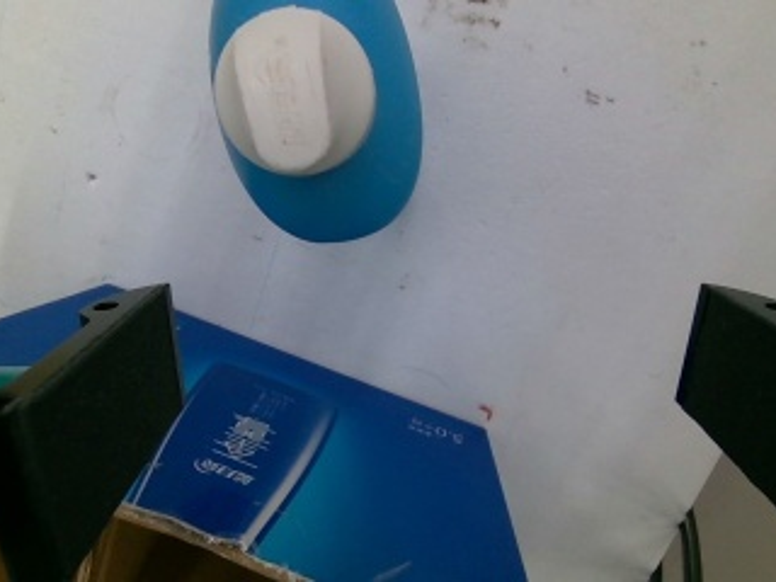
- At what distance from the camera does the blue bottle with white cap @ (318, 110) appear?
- 9.7 cm
